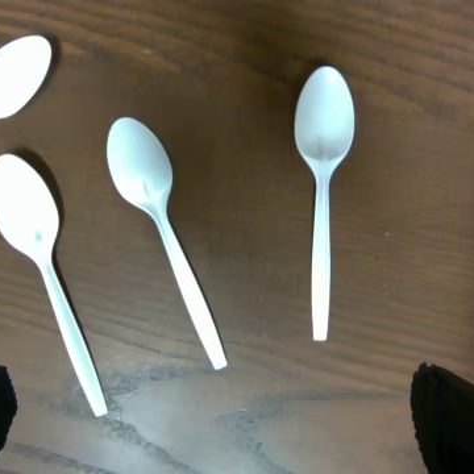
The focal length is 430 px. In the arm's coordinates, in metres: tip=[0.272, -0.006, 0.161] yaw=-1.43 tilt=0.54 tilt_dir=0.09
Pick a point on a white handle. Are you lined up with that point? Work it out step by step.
White handle: pixel (70, 331)
Going straight down, the gripper lands at: (198, 314)
Offset right in the picture ≈ -0.079 m
Offset up in the picture ≈ -0.010 m
Picture right, in the arm's axes = (cos(yaw), sin(yaw)) = (cos(-1.43), sin(-1.43)) = (0.140, -0.990)
Picture up, in the arm's axes = (-sin(yaw), cos(yaw)) = (0.990, 0.140)
Move = offset right × picture right + offset up × picture up = -0.079 × (0.140, -0.990) + (-0.010) × (0.990, 0.140) = (-0.021, 0.077) m
Target = tip + move = (0.272, -0.006) + (-0.021, 0.077) = (0.251, 0.071) m
Distance to move = √((-0.021)² + 0.077²) = 0.080 m
Lined up (within 0.02 m)? 0.080 ≥ 0.02, so no
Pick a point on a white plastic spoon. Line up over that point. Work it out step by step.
White plastic spoon: pixel (325, 113)
Going straight down, the gripper lands at: (198, 314)
Offset right in the picture ≈ 0.077 m
Offset up in the picture ≈ 0.124 m
Picture right, in the arm's axes = (cos(yaw), sin(yaw)) = (cos(-1.43), sin(-1.43)) = (0.140, -0.990)
Picture up, in the arm's axes = (-sin(yaw), cos(yaw)) = (0.990, 0.140)
Move = offset right × picture right + offset up × picture up = 0.077 × (0.140, -0.990) + 0.124 × (0.990, 0.140) = (0.134, -0.059) m
Target = tip + move = (0.272, -0.006) + (0.134, -0.059) = (0.406, -0.065) m
Distance to move = √(0.134² + (-0.059)²) = 0.146 m
Lined up before the move (within 0.02 m)? 0.146 ≥ 0.02, so no
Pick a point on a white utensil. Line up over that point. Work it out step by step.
White utensil: pixel (12, 73)
Going straight down, the gripper lands at: (198, 314)
Offset right in the picture ≈ -0.117 m
Offset up in the picture ≈ 0.150 m
Picture right, in the arm's axes = (cos(yaw), sin(yaw)) = (cos(-1.43), sin(-1.43)) = (0.140, -0.990)
Picture up, in the arm's axes = (-sin(yaw), cos(yaw)) = (0.990, 0.140)
Move = offset right × picture right + offset up × picture up = -0.117 × (0.140, -0.990) + 0.150 × (0.990, 0.140) = (0.132, 0.137) m
Target = tip + move = (0.272, -0.006) + (0.132, 0.137) = (0.404, 0.131) m
Distance to move = √(0.132² + 0.137²) = 0.190 m
Lined up before the move (within 0.02 m)? 0.190 ≥ 0.02, so no
